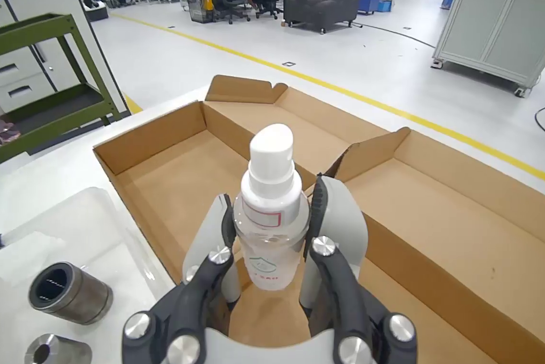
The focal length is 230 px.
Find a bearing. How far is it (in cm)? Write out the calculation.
Location: (70, 292)
Edges: (62, 318), (80, 268)
Size in pixels = √((80 − 62)² + (318 − 268)²) = 53 px
True size ≈ 5.4 cm
Depth = focal length × true size / size in pixels = 230 × 5.4 / 53 = 23.4 cm
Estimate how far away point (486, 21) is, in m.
1.638
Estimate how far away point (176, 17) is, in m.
4.006
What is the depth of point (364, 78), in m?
2.093
